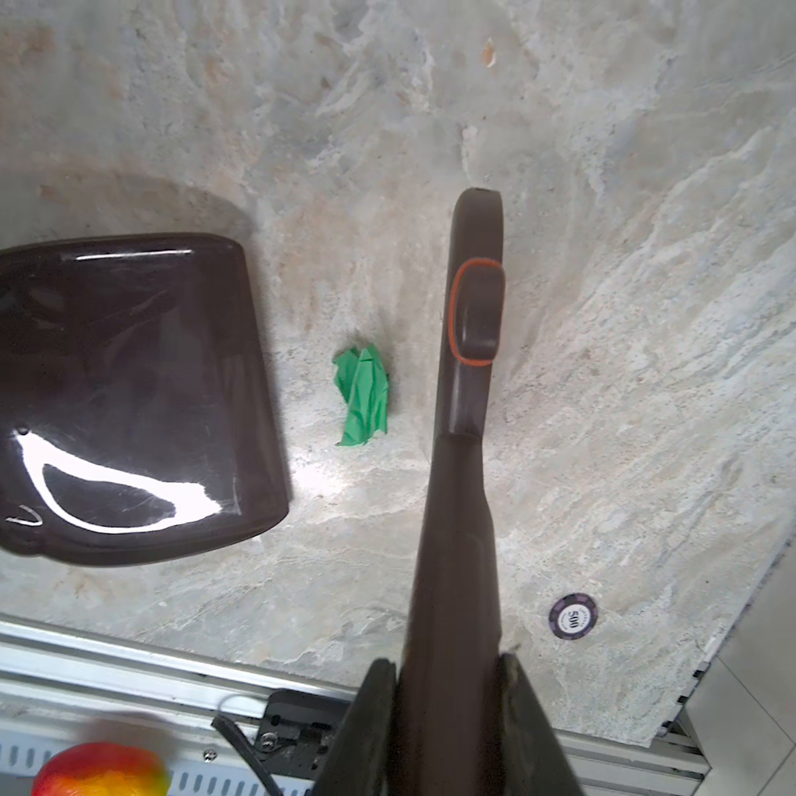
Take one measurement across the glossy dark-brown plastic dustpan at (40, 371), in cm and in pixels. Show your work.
True span ≈ 15.9 cm
Edge pixels: (25, 245), (65, 562)
Span in the image = √((65 − 25)² + (562 − 245)²) = 320 px
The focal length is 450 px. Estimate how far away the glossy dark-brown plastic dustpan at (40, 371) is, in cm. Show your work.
Depth = focal length × true span / span in the image = 450 × 15.9 / 320 = 22.4 cm
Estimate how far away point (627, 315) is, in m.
0.289
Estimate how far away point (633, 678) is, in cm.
38.6
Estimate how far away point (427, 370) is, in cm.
28.5
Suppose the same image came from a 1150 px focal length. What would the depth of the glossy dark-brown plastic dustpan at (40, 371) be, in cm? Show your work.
Depth = focal length × true span / span in the image = 1150 × 15.9 / 320 = 57.1 cm
